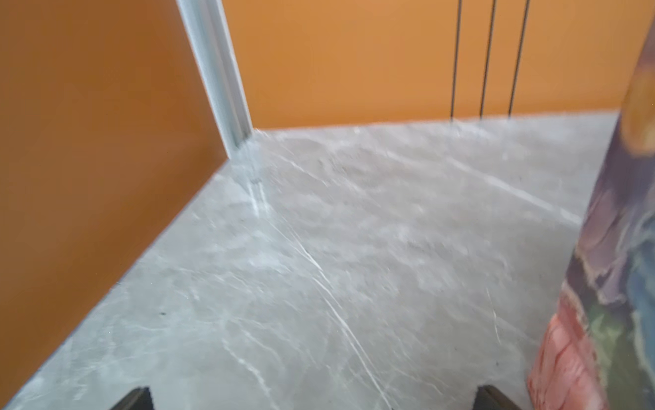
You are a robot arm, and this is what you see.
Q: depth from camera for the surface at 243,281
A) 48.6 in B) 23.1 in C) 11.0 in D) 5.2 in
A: C
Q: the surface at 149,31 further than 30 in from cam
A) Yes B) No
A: B
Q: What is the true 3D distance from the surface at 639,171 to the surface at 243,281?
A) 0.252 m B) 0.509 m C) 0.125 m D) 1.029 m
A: A
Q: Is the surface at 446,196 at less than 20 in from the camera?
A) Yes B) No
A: A
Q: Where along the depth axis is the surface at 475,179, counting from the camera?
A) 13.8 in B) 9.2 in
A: A
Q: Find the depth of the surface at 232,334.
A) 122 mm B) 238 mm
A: B
